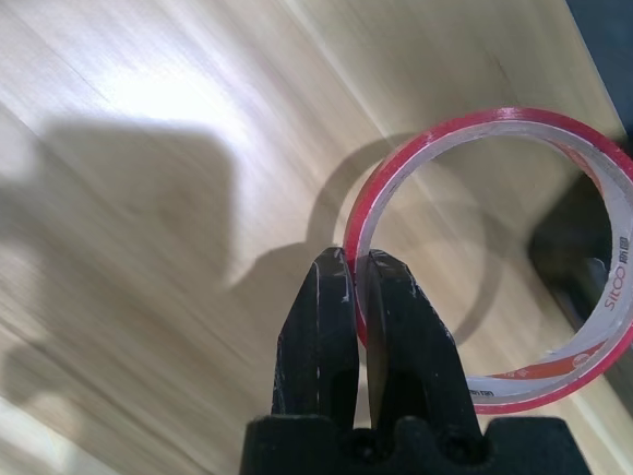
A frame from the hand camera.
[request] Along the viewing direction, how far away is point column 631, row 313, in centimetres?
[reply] Approx. 13 cm
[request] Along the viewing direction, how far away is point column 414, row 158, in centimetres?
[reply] Approx. 12 cm
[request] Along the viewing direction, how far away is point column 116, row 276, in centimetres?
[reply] Approx. 13 cm
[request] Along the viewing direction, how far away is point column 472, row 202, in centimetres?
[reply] Approx. 17 cm
